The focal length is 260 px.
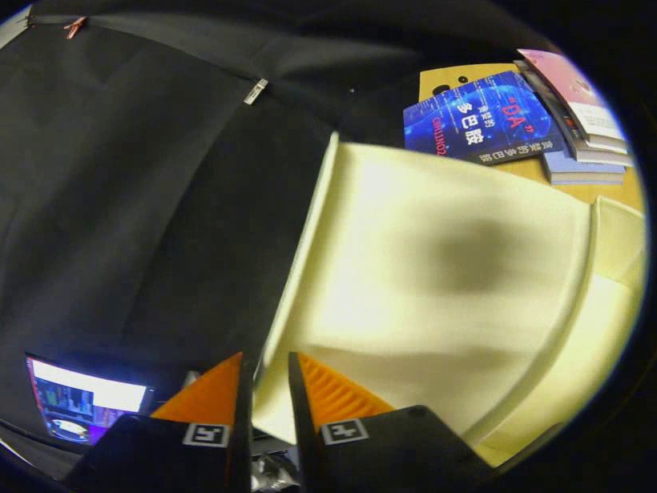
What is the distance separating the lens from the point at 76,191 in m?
0.37

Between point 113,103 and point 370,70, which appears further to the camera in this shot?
point 370,70

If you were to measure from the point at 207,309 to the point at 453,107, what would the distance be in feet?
2.46

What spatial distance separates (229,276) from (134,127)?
509 millimetres

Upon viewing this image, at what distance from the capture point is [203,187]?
1.876 feet

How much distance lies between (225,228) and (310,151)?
37.0cm

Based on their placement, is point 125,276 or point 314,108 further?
point 314,108

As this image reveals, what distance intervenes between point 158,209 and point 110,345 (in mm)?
427

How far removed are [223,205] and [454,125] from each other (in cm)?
55.1

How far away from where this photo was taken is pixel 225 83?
546 mm

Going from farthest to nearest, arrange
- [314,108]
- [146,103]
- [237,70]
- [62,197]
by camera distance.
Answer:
[314,108] > [237,70] > [146,103] > [62,197]

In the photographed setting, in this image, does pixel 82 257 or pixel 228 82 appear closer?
pixel 82 257

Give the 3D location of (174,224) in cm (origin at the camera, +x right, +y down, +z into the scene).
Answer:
(-35.8, -6.3, 53.8)

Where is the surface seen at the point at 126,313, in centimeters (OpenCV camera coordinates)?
(-47.8, 19.1, 48.1)

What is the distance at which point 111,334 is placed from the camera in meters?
0.45

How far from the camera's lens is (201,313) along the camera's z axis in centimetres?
60.7

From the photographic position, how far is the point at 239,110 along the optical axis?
1.938 feet

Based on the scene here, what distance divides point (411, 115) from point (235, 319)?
71.4cm

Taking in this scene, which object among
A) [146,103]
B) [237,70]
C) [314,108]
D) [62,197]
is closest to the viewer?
[62,197]

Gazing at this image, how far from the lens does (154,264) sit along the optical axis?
517 millimetres

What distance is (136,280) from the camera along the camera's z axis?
1.621 feet

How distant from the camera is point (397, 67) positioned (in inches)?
20.57

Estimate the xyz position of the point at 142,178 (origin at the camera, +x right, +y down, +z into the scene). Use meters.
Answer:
(-0.417, -0.186, 0.473)
